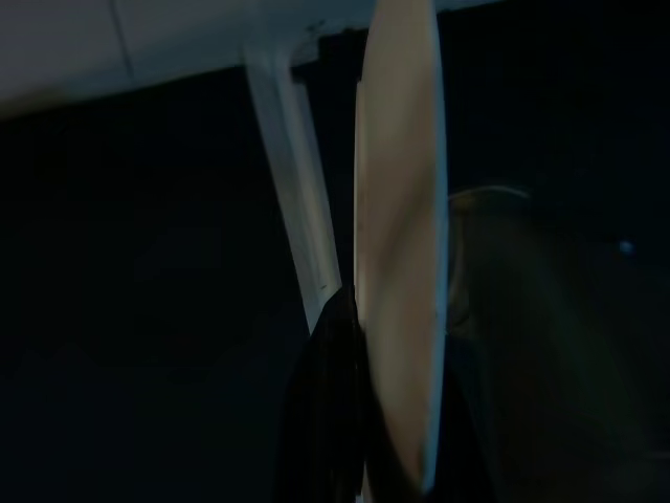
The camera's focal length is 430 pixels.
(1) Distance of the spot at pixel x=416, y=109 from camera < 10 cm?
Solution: Yes.
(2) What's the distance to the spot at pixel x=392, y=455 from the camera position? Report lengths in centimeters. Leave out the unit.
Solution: 6.3
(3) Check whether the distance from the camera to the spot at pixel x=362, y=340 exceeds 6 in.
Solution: No.
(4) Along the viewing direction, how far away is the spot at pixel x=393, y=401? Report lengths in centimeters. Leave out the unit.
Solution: 6.4
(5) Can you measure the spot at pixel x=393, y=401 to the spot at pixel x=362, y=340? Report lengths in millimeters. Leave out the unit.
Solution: 16
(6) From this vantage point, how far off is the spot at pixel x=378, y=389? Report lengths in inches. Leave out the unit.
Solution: 2.7
